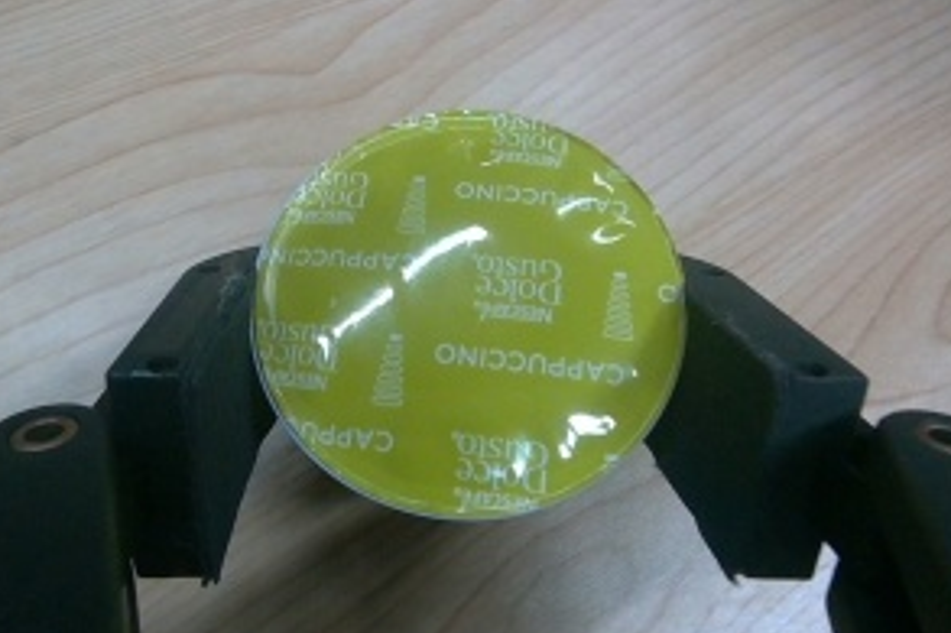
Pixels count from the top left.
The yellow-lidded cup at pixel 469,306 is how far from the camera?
It's 81 millimeters away.
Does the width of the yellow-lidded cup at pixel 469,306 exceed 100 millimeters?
No.
